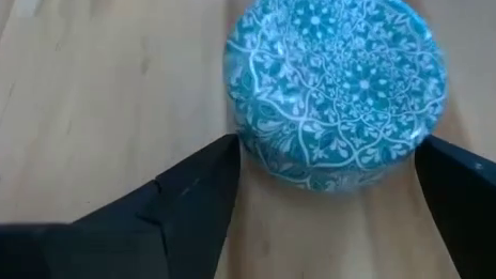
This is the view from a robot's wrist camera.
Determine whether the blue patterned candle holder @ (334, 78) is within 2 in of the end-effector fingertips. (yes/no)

Yes.

